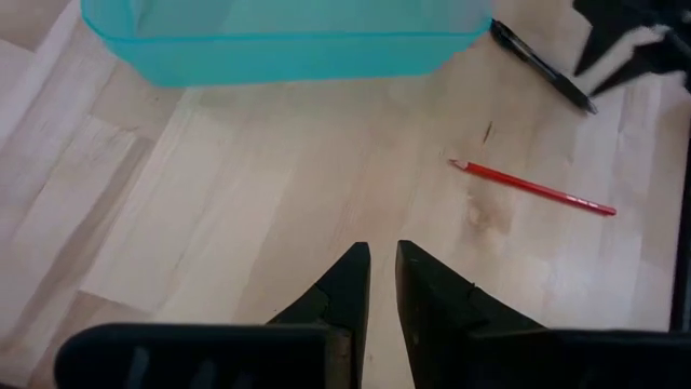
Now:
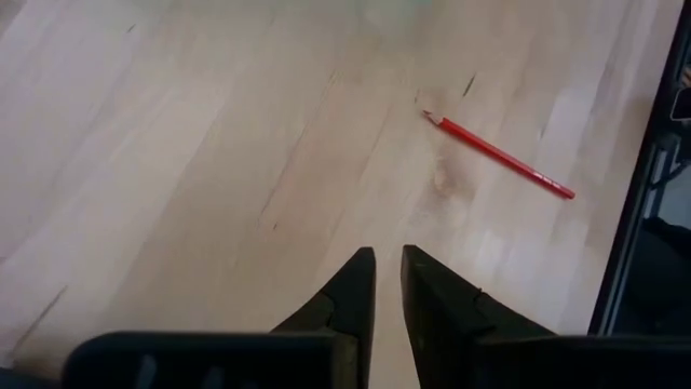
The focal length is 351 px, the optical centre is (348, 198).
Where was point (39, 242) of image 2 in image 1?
[177, 297]
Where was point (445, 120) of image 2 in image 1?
[470, 164]
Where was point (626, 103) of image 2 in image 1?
[658, 116]
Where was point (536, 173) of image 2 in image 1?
[569, 197]
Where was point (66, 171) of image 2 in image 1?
[191, 245]
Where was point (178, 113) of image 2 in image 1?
[260, 194]
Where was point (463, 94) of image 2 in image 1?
[484, 140]
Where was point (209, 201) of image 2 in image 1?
[288, 255]
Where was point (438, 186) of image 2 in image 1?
[474, 221]
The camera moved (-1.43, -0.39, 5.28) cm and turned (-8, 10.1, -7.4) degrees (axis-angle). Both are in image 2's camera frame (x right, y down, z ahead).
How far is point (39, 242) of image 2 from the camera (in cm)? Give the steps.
Match in image 1: (177, 297)
Lens distortion: small
Without the rotation = (177, 297) rotated by (8, -10.1, 7.4) degrees = (89, 225)
Shift in x = 89 - 39 = 50 px
Pixels from centre = 89 - 348 = -259 px
Depth = (focal length · move right - pixels from centre · move ahead) / shift = (351 · (-1.43) - (-259) · 5.28) / 50 = (-501.93 - (-1367.52)) / 50 = 865.59 / 50 = 17.3 cm
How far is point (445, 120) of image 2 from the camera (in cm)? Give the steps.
Match in image 1: (470, 164)
Lens distortion: small
Without the rotation = (470, 164) rotated by (8, -10.1, 7.4) degrees = (412, 128)
Shift in x = 412 - 445 = -33 px
Pixels from centre = 412 - 348 = 64 px
Depth = (focal length · move right - pixels from centre · move ahead) / shift = (351 · (-1.43) - 64 · 5.28) / (-33) = (-501.93 - 337.92) / (-33) = -839.85 / (-33) = 25.4 cm
